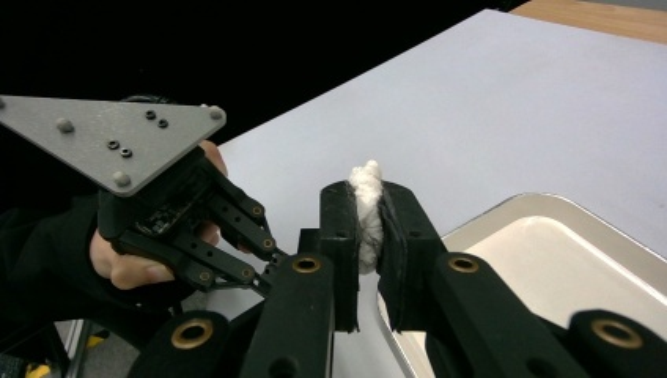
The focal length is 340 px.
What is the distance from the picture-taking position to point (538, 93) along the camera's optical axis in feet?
1.130

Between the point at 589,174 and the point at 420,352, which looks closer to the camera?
the point at 420,352

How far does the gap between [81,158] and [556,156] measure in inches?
12.73

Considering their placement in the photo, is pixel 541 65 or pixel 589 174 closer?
pixel 589 174

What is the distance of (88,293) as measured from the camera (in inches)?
9.34

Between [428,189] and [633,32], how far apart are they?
1.060 ft

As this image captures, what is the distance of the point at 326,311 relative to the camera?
58mm

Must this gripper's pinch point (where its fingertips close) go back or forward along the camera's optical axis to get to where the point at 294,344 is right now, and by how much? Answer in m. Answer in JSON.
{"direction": "back", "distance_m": 0.061}

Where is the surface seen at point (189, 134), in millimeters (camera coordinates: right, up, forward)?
(-68, 26, 162)

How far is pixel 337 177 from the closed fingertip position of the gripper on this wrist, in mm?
251

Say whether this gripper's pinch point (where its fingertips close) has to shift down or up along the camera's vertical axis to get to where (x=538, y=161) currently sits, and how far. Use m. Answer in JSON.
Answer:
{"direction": "up", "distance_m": 0.029}

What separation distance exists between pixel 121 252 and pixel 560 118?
365mm

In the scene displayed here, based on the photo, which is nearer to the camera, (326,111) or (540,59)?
(540,59)

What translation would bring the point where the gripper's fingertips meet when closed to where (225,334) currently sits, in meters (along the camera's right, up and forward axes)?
(-0.026, -0.017, -0.056)

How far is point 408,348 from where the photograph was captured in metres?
0.212

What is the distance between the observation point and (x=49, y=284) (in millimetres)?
236

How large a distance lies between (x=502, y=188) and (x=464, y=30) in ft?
1.075

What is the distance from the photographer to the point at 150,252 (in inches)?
7.42

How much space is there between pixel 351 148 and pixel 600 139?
0.228 m

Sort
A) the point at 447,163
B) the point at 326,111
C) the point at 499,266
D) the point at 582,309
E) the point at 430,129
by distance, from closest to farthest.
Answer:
the point at 582,309 < the point at 499,266 < the point at 447,163 < the point at 430,129 < the point at 326,111

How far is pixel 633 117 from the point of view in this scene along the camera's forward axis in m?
0.283

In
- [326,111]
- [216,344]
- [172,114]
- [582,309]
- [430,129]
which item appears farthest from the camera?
[326,111]

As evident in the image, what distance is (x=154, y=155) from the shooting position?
156mm

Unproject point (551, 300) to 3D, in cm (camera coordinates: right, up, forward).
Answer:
(13.2, -6.8, 20.6)

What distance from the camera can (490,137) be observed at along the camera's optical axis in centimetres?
32.5

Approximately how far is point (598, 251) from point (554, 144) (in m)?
0.112

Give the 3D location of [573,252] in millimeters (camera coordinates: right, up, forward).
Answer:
(156, -42, 220)
